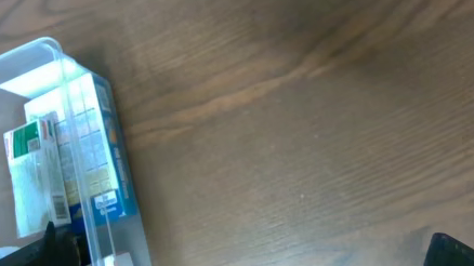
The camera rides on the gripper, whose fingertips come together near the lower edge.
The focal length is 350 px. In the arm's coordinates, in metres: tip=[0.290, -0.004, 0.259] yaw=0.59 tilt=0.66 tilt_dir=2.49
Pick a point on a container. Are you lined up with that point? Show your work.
Container: at (34, 69)
Where the gripper would land if lowered straight down: (317, 217)
Gap right in the picture ≈ -0.293 m
Gap up in the picture ≈ 0.154 m
Picture right, in the arm's axes = (cos(yaw), sin(yaw)) = (cos(0.59), sin(0.59)) = (0.831, 0.556)
Picture up, in the arm's axes = (-sin(yaw), cos(yaw)) = (-0.556, 0.831)
Move = gap right · picture right + gap up · picture up = -0.293 · (0.831, 0.556) + 0.154 · (-0.556, 0.831) = (-0.329, -0.035) m
Goal = tip + move = (0.290, -0.004) + (-0.329, -0.035) = (-0.039, -0.039) m
Distance to move = √((-0.329)² + (-0.035)²) = 0.331 m
Lined up (within 0.02 m)? 0.331 ≥ 0.02, so no
